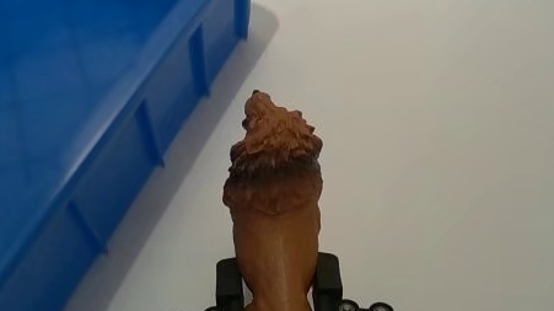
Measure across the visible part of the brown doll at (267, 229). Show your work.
Real span: about 2.9 cm
Opposite edges: (232, 228), (318, 232)
Span in pixels = sqrt((318 - 232)^2 + (232 - 228)^2) = 86 px
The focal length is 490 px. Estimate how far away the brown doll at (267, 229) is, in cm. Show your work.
Depth = focal length * real span / span in pixels = 490 * 2.9 / 86 = 16.5 cm
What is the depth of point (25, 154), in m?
0.231
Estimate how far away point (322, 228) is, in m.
0.219
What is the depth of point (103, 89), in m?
0.254
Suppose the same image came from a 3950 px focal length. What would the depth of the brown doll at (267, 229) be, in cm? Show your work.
Depth = focal length * real span / span in pixels = 3950 * 2.9 / 86 = 133.2 cm
